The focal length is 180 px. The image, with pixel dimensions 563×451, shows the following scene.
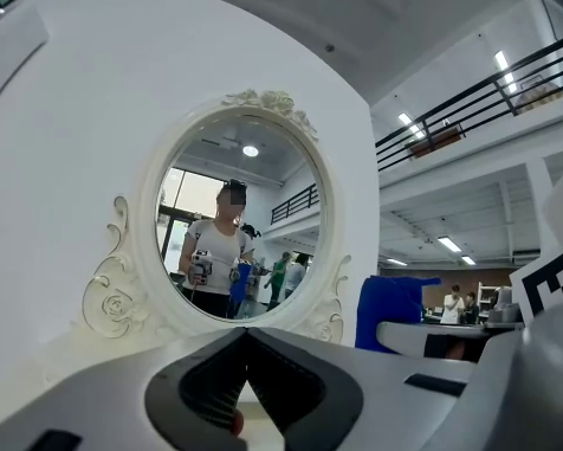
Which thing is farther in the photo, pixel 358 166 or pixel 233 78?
pixel 358 166

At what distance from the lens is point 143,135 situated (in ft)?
1.04

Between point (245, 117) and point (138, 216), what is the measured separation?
400 millimetres

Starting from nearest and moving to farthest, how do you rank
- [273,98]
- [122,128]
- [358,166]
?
[122,128] < [273,98] < [358,166]

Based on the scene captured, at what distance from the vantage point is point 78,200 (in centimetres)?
23.2

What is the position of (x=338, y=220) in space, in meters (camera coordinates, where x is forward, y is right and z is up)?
(0.508, 0.162, 0.014)

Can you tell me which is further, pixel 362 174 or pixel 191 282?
pixel 362 174

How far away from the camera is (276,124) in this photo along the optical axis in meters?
0.52

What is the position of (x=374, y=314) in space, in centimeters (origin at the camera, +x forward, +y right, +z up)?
(15.6, 9.2, -8.2)

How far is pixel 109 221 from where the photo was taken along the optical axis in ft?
0.84

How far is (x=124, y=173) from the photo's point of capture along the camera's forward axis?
0.29 m

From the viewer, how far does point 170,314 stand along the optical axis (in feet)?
0.94

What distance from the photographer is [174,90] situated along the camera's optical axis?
0.37m

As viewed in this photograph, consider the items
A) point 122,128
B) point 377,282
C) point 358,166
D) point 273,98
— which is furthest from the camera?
point 358,166

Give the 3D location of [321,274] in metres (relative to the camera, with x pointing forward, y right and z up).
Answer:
(0.453, 0.104, -0.123)

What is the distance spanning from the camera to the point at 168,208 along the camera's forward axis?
347mm

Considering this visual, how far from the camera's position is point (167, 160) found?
0.34 metres

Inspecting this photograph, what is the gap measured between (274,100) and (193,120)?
9.41 inches

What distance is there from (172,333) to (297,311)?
0.941ft

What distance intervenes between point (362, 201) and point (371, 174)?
0.544 feet

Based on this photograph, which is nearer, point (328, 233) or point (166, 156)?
point (166, 156)

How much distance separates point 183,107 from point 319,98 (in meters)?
0.53

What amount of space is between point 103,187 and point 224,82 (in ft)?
1.46
